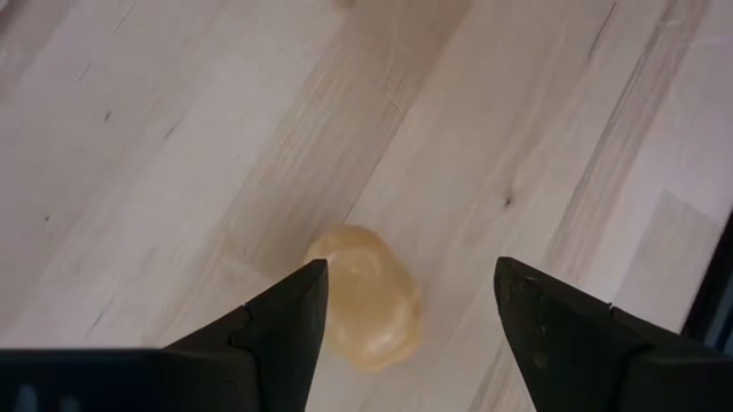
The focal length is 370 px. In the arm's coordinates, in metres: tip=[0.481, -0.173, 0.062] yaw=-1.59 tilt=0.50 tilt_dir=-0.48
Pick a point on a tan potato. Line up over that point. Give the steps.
Tan potato: pixel (375, 310)
Where the gripper would land: (369, 266)
Error right in the picture ≈ 0.002 m
Error up in the picture ≈ -0.018 m
Picture right, in the arm's axes = (cos(yaw), sin(yaw)) = (cos(-1.59), sin(-1.59)) = (-0.019, -1.000)
Picture up, in the arm's axes = (-sin(yaw), cos(yaw)) = (1.000, -0.019)
Move = error right × picture right + error up × picture up = 0.002 × (-0.019, -1.000) + (-0.018) × (1.000, -0.019) = (-0.018, -0.002) m
Goal = tip + move = (0.481, -0.173) + (-0.018, -0.002) = (0.463, -0.175) m
Distance to move = √((-0.018)² + (-0.002)²) = 0.018 m
Lined up to begin with (within 0.02 m)? 0.018 < 0.02, so yes
